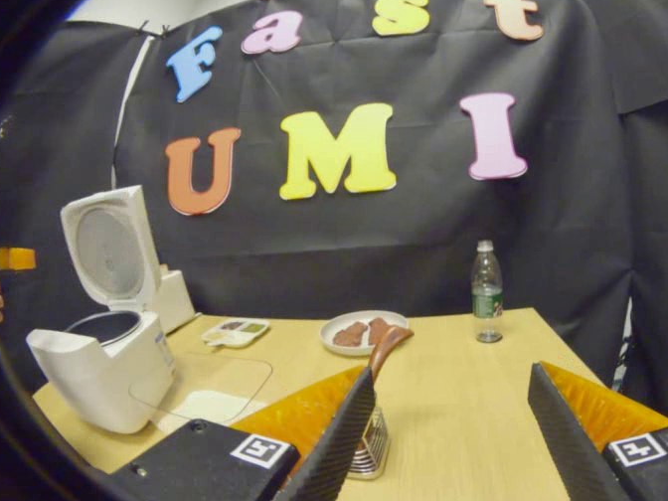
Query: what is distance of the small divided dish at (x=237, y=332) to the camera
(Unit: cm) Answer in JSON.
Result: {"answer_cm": 79}
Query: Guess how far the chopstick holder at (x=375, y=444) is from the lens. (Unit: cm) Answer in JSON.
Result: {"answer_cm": 29}
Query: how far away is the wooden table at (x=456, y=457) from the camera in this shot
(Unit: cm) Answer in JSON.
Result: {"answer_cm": 28}
